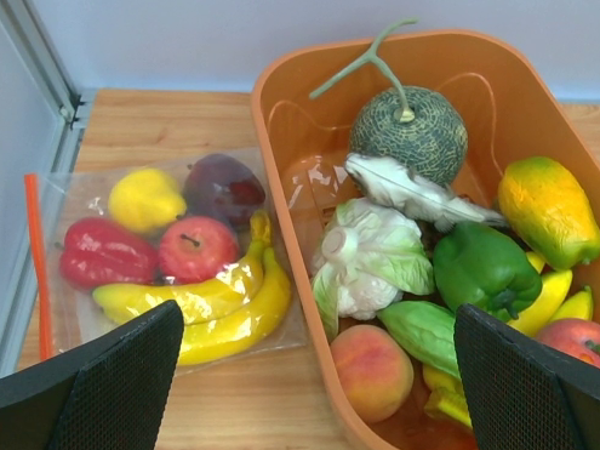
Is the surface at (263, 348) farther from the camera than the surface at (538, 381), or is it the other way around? the surface at (263, 348)
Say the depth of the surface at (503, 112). approx. 49.3 centimeters
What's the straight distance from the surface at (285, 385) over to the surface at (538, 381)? approx. 38.8 centimeters
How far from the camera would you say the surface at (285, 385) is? approx. 45.2 centimeters
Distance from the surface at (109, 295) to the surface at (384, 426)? approx. 27.4 centimeters
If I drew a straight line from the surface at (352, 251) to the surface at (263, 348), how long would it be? approx. 13.1 centimeters
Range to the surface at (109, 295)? approx. 43.5 centimeters
